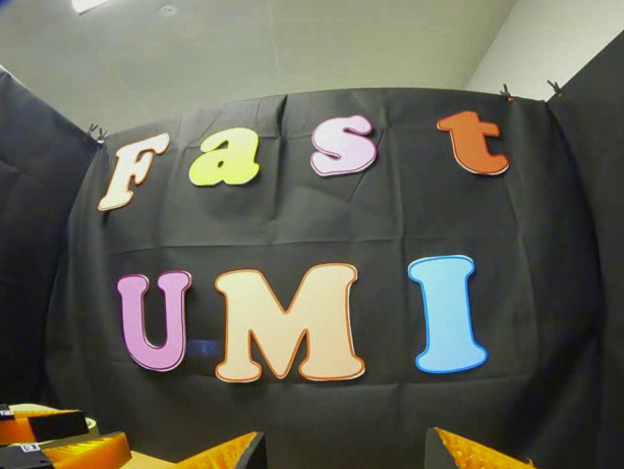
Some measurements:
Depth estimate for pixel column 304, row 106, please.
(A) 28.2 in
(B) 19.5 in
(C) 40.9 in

C

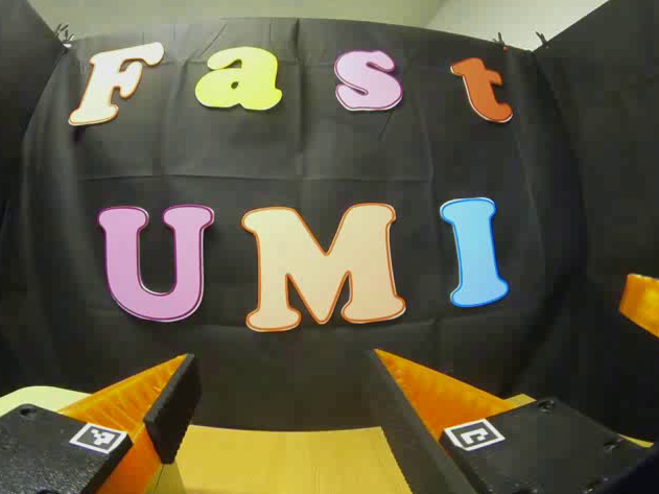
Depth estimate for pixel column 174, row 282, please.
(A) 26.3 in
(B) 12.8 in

A

